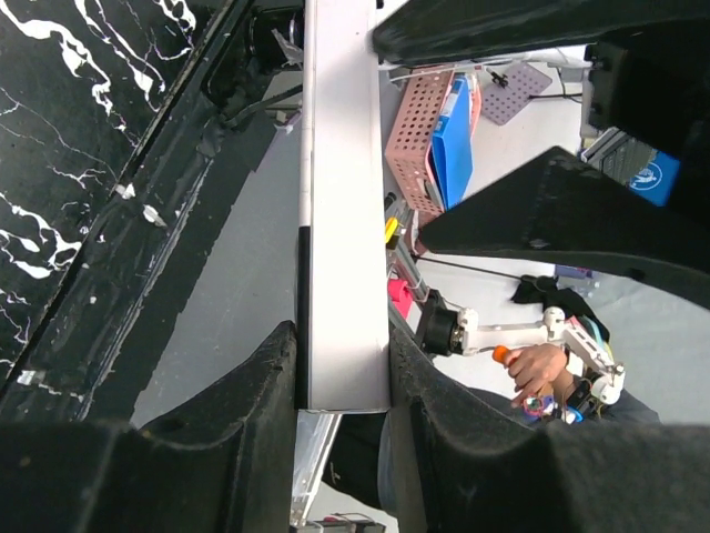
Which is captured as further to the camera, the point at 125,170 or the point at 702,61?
the point at 125,170

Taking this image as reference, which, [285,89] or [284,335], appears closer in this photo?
[284,335]

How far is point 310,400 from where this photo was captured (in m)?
0.120

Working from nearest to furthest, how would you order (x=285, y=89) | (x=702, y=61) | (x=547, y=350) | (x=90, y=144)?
(x=702, y=61) < (x=90, y=144) < (x=285, y=89) < (x=547, y=350)

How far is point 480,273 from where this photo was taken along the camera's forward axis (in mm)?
2514

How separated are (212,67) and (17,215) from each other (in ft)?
0.753

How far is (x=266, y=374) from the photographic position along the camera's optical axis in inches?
3.82

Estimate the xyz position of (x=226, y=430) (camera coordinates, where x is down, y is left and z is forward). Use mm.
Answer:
(23, 18, 66)

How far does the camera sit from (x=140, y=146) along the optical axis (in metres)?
0.411

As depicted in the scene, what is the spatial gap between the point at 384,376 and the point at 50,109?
0.345 m

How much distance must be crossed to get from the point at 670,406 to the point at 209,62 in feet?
8.405

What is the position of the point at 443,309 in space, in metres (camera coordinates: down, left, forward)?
(0.100, -0.206, 1.124)

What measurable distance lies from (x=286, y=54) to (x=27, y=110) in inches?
9.89

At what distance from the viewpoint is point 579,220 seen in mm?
181

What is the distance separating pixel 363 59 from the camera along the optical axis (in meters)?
0.154

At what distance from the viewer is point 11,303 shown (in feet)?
1.106

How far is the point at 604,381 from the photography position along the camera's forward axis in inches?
44.01

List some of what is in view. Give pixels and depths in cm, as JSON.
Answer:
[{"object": "long white remote control", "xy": [344, 200], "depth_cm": 13.9}]
